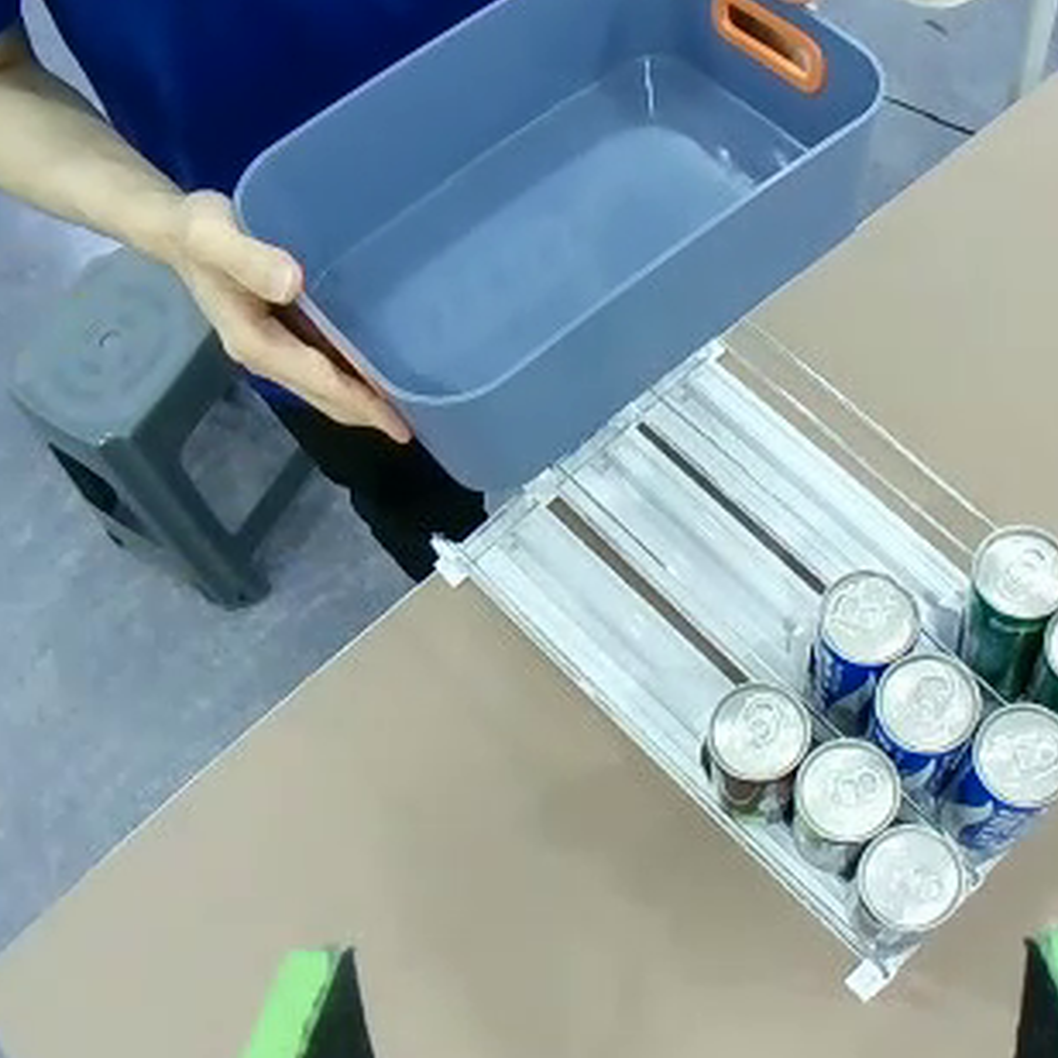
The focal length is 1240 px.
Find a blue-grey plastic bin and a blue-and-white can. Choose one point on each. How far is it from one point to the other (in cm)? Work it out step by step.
Blue-grey plastic bin: at (578, 187), depth ≈ 64.5 cm
Blue-and-white can: at (1021, 764), depth ≈ 57.8 cm
Difference across the image ≈ 37.3 cm
Depth difference = 64.5 − 57.8 = 6.7 cm
Straight-line distance = √(difference across the image² + depth difference²) = √(37.3² + 6.7²) = 37.9 cm
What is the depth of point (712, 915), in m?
0.70
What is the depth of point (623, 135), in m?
0.66
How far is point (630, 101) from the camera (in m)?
0.66
